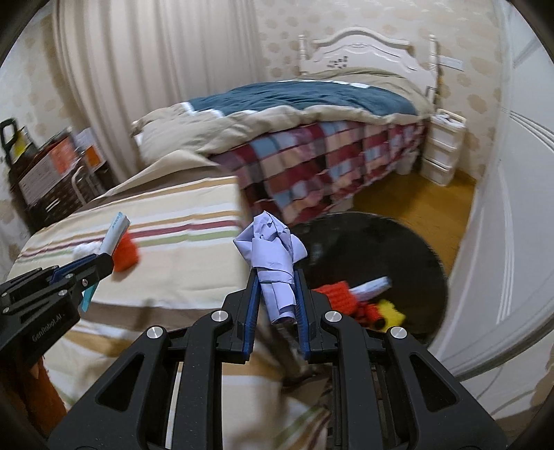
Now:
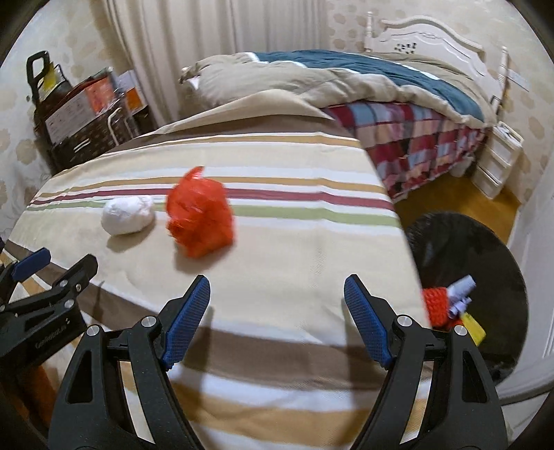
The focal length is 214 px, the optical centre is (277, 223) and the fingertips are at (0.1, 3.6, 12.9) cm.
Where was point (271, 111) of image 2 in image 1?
[174, 169]
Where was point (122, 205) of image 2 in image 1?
[82, 248]
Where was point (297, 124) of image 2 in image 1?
[192, 175]
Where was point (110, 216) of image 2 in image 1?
[77, 255]
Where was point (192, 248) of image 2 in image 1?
[116, 267]
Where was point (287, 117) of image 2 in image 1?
[185, 171]
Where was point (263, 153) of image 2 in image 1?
[165, 203]
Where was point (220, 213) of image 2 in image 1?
[126, 245]
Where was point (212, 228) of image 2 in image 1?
[123, 254]
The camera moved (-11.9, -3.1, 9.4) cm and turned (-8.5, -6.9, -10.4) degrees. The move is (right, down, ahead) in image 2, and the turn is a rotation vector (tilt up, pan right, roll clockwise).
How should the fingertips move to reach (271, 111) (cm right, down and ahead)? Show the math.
In image 1: (174, 169)
Lens distortion: too large to triangulate
Estimated depth ≈ 27.2 cm
Right of the camera ≈ -0.9 cm
Down from the camera ≈ -15.8 cm
From the fingertips = (right, down, depth) - fingertips = (-0.9, -15.8, 27.2) - (0.1, 3.6, 12.9) = (-1.0, -19.4, 14.3) cm
Between the fingers? no
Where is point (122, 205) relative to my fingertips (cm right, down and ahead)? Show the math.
In image 1: (82, 248)
Lens distortion: large, but it has little effect on this depth
Without the rotation = (82, 248) rotated by (8.5, 6.9, 10.4) degrees = (125, 185)
Disparity in y = 185 - 205 = -20 px
Pixels from centre = 185 - 223 = -38 px
Depth = (focal length × move down - pixels from centre × move ahead) / disparity = (214 × (-3.1) - (-38) × 9.4) / (-20) = (-663.4 - (-357.2)) / (-20) = -306.2 / (-20) = 15.3 cm
Right of the camera ≈ -13.8 cm
Down from the camera ≈ -1.6 cm
From the fingertips = (right, down, depth) - fingertips = (-13.8, -1.6, 15.3) - (0.1, 3.6, 12.9) = (-13.9, -5.2, 2.4) cm
Between the fingers? no
